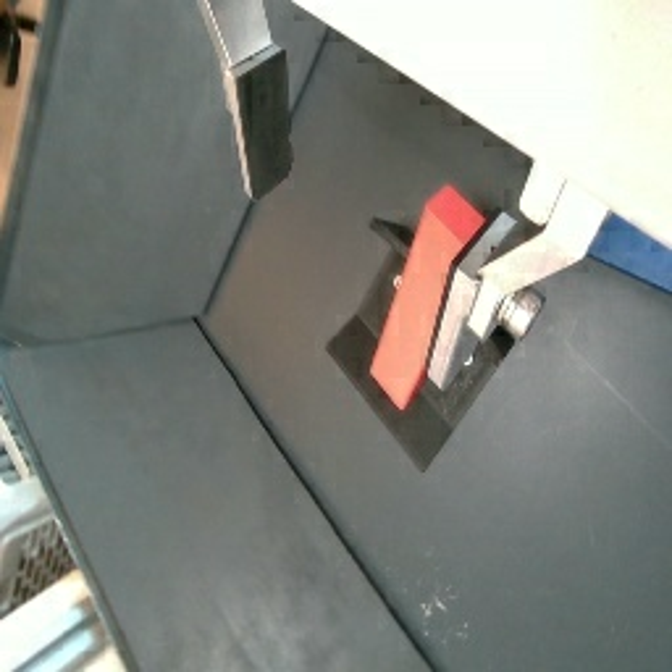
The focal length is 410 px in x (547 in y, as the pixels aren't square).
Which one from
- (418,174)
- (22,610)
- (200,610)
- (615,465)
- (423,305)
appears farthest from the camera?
(22,610)

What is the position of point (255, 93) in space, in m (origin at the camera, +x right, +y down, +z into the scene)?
(-0.024, -0.060, 0.134)

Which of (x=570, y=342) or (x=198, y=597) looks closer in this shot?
(x=570, y=342)

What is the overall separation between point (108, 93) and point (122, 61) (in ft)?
0.09

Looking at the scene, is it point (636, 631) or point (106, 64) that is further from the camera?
point (106, 64)

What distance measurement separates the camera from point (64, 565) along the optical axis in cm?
95.1

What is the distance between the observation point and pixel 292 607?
39.7 cm

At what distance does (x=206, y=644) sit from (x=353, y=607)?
5.59 inches

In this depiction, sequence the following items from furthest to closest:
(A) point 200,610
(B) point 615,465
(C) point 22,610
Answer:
(C) point 22,610 > (A) point 200,610 > (B) point 615,465

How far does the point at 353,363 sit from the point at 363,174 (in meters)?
0.13

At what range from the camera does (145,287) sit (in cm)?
47.8

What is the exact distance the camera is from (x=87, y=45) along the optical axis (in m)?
0.37

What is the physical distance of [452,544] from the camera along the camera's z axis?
37.2 cm

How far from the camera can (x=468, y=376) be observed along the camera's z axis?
1.136 ft

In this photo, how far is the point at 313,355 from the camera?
430 mm

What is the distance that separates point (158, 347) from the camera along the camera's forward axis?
49.6 cm

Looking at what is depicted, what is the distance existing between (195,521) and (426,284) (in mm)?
305

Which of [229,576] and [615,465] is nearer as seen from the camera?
[615,465]

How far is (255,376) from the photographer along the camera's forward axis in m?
0.47

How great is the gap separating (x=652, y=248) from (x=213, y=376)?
16.35 inches

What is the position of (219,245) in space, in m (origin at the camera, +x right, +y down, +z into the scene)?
(-0.124, -0.077, 0.465)

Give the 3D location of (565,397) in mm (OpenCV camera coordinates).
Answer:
(185, 36, 318)

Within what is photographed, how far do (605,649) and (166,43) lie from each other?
53.6cm
